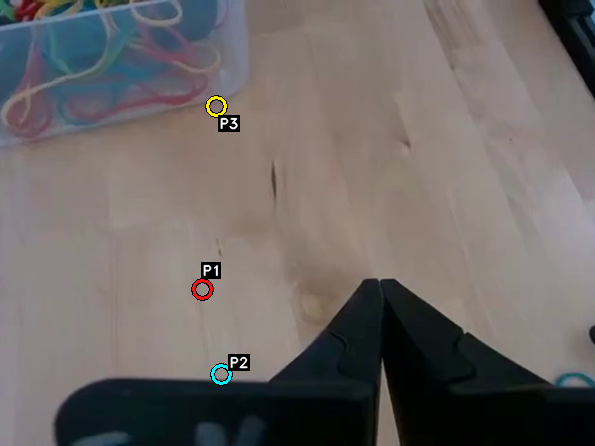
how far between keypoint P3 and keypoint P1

approximately 4.8 inches

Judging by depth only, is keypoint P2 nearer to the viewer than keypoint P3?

yes

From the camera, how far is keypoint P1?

approximately 8.7 inches

